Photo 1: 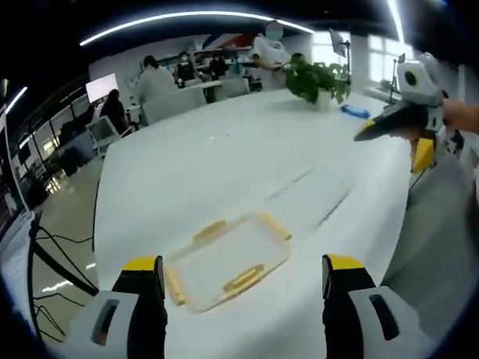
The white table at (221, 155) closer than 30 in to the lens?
yes

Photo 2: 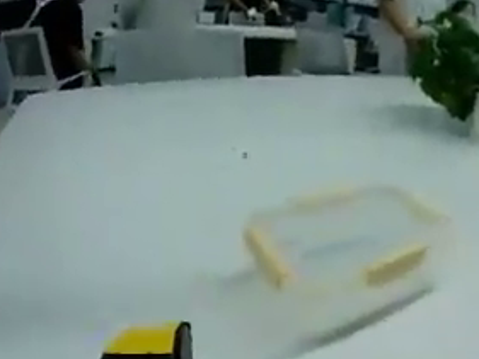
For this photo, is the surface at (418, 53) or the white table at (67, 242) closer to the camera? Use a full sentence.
From the camera's viewpoint, the closer of the surface at (418, 53) and the white table at (67, 242) is the white table at (67, 242).

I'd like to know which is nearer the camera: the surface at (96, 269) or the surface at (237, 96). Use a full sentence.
Of the two, the surface at (96, 269) and the surface at (237, 96), the one nearest the camera is the surface at (96, 269).

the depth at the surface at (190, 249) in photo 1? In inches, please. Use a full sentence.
Along the camera's viewing axis, the surface at (190, 249) in photo 1 is 9.9 in out.

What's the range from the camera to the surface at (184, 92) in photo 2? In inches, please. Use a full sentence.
The distance from the camera to the surface at (184, 92) in photo 2 comes out to 39.5 in.

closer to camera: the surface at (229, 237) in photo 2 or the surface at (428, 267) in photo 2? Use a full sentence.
Of the surface at (229, 237) in photo 2 and the surface at (428, 267) in photo 2, the one in front from the camera's view is the surface at (428, 267) in photo 2.

